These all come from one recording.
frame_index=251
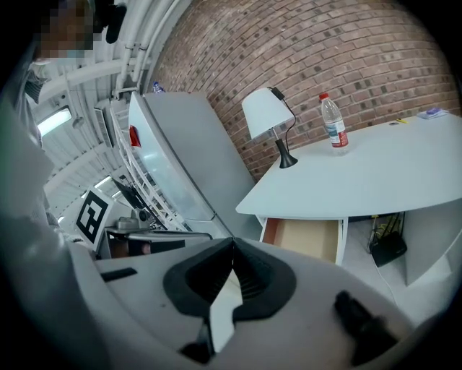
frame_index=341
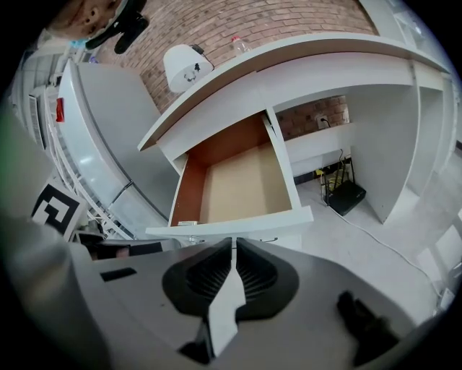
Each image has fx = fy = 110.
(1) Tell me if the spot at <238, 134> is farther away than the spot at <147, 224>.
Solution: nope
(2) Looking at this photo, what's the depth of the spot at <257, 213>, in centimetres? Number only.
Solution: 25.0
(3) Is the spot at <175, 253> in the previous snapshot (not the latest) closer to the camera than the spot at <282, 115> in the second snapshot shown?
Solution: yep
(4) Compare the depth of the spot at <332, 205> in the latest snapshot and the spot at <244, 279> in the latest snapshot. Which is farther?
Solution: spot at <332, 205> in the latest snapshot
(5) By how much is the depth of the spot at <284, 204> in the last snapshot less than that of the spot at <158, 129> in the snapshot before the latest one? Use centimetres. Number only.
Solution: 24.3
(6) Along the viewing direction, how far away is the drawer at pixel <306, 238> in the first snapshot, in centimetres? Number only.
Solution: 36.9
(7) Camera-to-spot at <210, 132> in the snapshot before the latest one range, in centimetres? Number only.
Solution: 73.2
